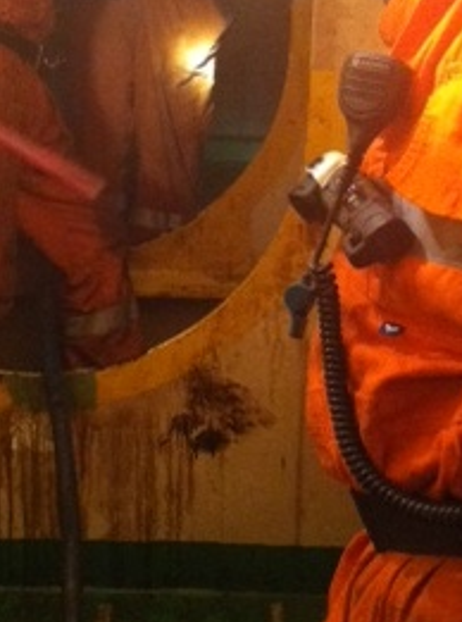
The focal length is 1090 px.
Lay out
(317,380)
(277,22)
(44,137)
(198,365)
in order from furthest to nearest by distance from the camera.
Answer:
(277,22), (44,137), (198,365), (317,380)

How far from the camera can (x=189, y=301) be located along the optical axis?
167 inches

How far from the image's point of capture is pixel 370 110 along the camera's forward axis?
1597mm

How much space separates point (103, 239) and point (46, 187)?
0.89ft

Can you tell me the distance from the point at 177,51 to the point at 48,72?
0.54 metres

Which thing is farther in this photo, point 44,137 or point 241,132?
point 241,132

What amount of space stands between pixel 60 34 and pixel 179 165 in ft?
2.55

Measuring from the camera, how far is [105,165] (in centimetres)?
425

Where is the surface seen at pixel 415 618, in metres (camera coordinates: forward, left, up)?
(1.66, -0.27, -0.44)

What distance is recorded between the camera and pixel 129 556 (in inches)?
127

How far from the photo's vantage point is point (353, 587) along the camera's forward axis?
1.83 m

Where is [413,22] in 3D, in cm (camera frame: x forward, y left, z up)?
(164, -28, 44)

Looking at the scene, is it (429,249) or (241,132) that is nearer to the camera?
(429,249)

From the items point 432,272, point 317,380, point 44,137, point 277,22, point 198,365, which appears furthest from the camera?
point 277,22

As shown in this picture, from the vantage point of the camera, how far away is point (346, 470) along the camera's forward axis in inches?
68.6

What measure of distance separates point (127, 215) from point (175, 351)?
1.36 m

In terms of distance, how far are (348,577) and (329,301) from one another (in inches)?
17.8

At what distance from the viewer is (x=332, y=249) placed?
115 inches

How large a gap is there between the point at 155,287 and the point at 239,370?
1.23m

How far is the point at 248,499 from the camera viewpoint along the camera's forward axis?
3.14m

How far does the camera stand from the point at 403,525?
5.56 ft

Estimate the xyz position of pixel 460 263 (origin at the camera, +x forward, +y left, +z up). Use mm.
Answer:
(1523, -316, 68)
